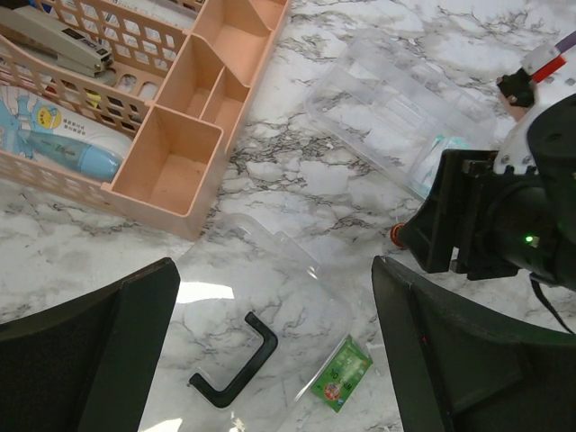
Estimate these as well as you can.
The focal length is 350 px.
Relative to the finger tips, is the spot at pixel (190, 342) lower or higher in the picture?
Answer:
lower
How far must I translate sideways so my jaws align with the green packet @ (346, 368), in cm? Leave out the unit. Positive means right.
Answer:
5.9
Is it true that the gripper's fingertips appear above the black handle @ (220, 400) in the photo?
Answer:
yes
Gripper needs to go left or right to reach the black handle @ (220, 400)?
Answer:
left
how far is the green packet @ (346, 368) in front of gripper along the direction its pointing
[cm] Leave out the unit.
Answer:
2.2
